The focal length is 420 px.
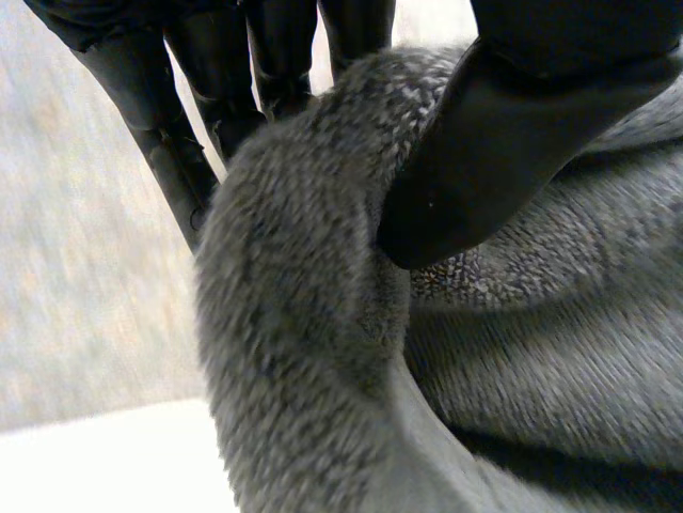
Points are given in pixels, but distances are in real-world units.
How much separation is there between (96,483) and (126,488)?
37 millimetres

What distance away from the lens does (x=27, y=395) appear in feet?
1.736

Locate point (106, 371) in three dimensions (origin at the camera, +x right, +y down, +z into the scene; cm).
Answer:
(-32.4, 15.3, 57.0)

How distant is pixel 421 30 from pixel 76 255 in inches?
28.57

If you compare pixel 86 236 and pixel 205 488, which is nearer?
pixel 205 488

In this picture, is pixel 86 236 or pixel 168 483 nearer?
pixel 168 483

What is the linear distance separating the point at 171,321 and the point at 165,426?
0.475 ft

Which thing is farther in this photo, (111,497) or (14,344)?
(14,344)

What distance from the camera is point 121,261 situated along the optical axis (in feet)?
1.893

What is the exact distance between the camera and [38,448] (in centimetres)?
50.2

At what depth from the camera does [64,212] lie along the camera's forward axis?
544mm

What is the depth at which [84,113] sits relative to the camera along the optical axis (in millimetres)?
552

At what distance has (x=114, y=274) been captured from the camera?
57.4cm

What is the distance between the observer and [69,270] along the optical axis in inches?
21.60

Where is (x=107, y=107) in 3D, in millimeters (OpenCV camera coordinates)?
(-320, -208, 565)

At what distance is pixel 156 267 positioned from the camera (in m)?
0.599

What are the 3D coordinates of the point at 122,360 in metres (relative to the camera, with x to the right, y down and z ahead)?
(-0.307, 0.140, 0.580)

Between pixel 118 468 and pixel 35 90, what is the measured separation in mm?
472

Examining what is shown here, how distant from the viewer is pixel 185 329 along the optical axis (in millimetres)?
620

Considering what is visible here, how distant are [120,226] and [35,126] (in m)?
0.155

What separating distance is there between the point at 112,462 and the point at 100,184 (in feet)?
1.150
